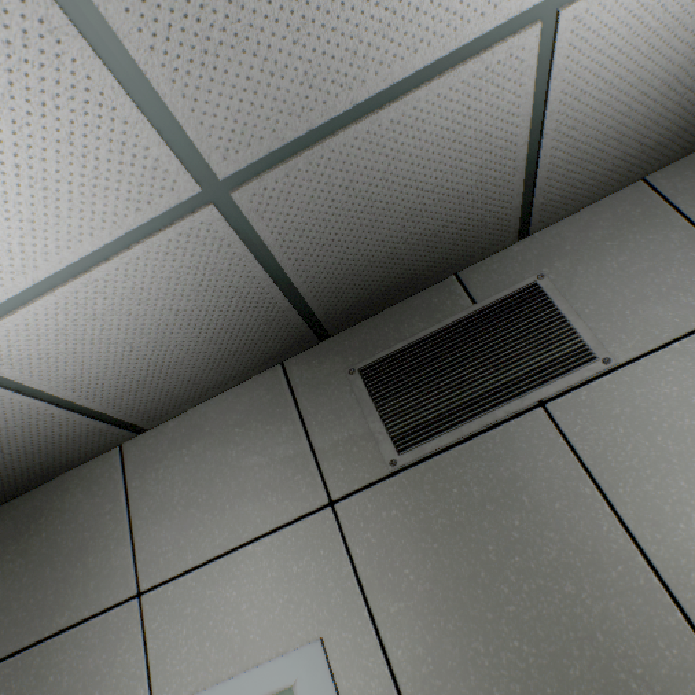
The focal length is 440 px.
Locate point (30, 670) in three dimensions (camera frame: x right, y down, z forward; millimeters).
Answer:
(-1342, 1371, 1828)

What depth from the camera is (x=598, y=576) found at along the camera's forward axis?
1453mm

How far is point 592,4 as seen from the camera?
3.90ft

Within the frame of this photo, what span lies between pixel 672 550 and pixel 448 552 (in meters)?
0.70

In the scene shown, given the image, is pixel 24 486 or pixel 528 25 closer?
pixel 528 25

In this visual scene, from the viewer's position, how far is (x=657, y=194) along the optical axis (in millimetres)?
1943

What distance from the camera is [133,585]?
6.10ft

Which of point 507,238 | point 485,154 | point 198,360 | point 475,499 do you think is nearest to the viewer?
point 485,154

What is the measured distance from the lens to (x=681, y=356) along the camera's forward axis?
166 cm

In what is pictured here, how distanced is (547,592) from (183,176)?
1.70 meters

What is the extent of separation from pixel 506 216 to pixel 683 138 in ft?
2.62

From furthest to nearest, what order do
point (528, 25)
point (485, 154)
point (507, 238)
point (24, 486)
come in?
point (24, 486) → point (507, 238) → point (485, 154) → point (528, 25)

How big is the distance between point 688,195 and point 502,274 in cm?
83

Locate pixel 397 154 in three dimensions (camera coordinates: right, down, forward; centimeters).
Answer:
(15, -59, 135)

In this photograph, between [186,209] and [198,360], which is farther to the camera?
[198,360]

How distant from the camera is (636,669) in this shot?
134 cm

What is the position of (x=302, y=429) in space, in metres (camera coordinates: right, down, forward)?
(-0.20, 0.36, 1.94)

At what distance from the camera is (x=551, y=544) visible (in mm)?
1522

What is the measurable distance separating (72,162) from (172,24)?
0.39 metres

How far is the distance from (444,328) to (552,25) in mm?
1089

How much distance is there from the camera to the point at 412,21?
1044 mm

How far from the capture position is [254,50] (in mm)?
964

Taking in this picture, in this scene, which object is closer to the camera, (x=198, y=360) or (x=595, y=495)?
(x=595, y=495)
